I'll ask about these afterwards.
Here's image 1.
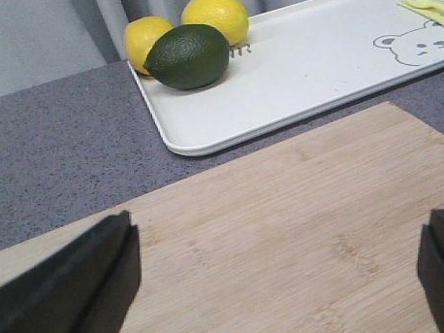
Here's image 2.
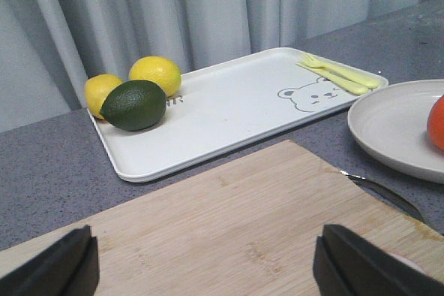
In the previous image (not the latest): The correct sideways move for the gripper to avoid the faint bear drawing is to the left.
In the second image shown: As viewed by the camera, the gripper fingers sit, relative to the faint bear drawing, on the left.
